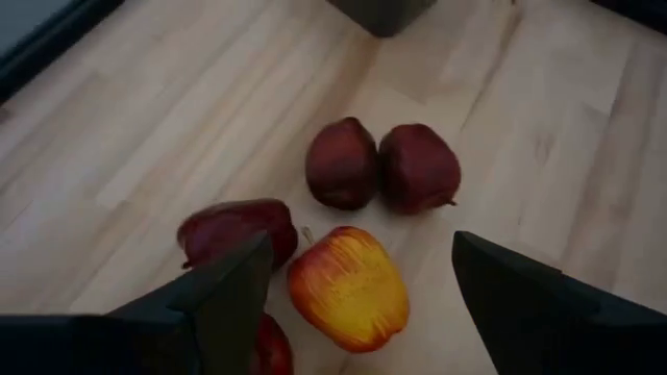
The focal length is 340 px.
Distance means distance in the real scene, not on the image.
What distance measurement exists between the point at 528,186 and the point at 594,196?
0.069 m

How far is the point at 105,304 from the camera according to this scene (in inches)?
10.30

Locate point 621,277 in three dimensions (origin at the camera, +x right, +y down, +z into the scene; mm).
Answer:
(262, 79, 306)

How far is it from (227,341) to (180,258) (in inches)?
9.09

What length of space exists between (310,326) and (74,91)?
0.315 metres

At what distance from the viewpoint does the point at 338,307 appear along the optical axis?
0.703 feet

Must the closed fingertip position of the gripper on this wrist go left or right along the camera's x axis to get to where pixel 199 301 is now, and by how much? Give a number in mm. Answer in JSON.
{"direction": "left", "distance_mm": 36}

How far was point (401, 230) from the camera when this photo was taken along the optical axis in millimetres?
302

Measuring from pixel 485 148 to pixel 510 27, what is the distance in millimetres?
176

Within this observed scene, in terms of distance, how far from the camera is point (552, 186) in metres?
0.333

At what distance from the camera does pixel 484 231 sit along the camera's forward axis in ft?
1.017

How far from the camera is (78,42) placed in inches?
13.49

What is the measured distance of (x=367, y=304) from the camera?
0.217 meters

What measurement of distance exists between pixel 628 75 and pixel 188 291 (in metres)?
0.521

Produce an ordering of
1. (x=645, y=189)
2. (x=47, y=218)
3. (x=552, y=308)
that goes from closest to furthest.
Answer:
(x=552, y=308), (x=47, y=218), (x=645, y=189)

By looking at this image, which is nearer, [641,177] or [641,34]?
[641,177]

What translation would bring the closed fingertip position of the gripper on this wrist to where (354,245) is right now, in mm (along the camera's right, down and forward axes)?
(2, 17, 118)

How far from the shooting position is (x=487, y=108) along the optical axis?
35.9 centimetres

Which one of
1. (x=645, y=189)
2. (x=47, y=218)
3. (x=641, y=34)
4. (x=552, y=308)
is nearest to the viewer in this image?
(x=552, y=308)

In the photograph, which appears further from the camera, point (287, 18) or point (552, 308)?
point (287, 18)

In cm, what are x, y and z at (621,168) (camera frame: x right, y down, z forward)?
(29.8, -2.4, 34.8)

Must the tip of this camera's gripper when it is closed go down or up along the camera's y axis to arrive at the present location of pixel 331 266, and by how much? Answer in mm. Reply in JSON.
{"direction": "down", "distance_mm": 29}

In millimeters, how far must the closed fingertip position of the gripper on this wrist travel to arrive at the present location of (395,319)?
128

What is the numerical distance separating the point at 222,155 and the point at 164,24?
0.567 feet

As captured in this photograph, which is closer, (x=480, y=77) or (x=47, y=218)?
(x=47, y=218)

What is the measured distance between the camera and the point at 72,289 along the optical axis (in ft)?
0.865

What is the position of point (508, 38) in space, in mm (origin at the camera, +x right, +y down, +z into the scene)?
(204, -182, 397)
